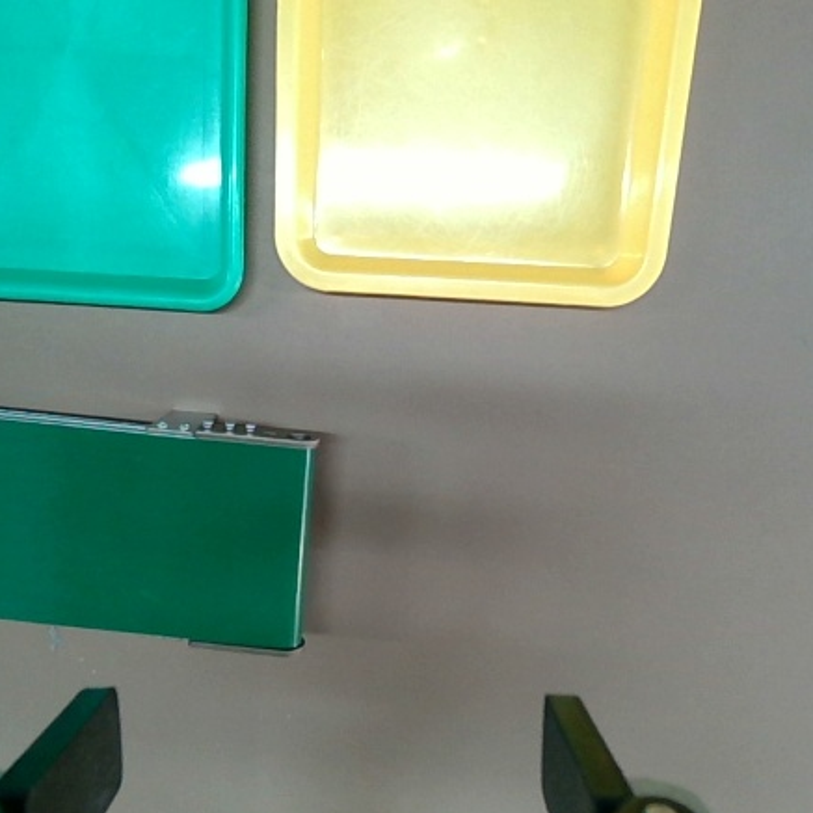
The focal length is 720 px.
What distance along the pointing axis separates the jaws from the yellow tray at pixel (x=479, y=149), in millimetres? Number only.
357

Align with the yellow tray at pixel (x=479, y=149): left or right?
right

